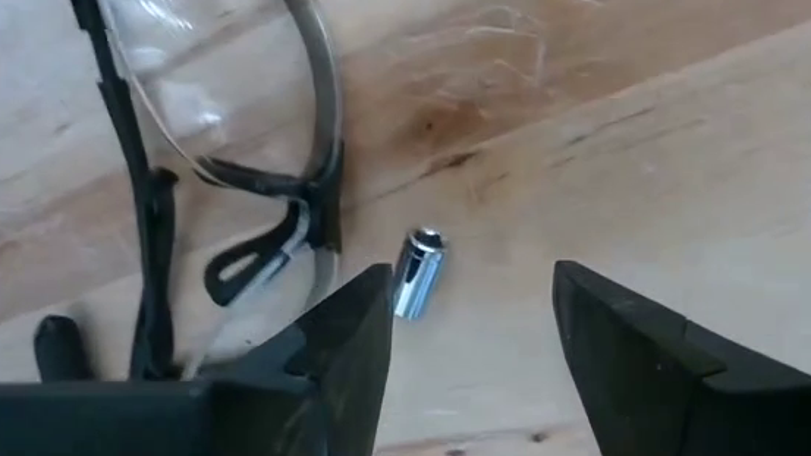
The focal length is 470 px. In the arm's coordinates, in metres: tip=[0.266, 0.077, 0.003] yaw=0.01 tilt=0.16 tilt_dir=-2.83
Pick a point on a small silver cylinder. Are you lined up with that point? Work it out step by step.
Small silver cylinder: pixel (417, 273)
Spot straight below the gripper: (482, 247)
Gap right in the image ≈ -0.017 m
Gap up in the image ≈ -0.007 m
Image right, in the arm's axes = (cos(yaw), sin(yaw)) = (cos(0.01), sin(0.01)) = (1.000, 0.010)
Image up, in the arm's axes = (-sin(yaw), cos(yaw)) = (-0.010, 1.000)
Move = gap right * image right + gap up * image up = -0.017 * (1.000, 0.010) + (-0.007) * (-0.010, 1.000) = (-0.017, -0.007) m
Goal = tip + move = (0.266, 0.077) + (-0.017, -0.007) = (0.249, 0.070) m
Distance to move = sqrt((-0.017)^2 + (-0.007)^2) = 0.018 m
Lined up (within 0.02 m)? 0.018 < 0.02, so yes
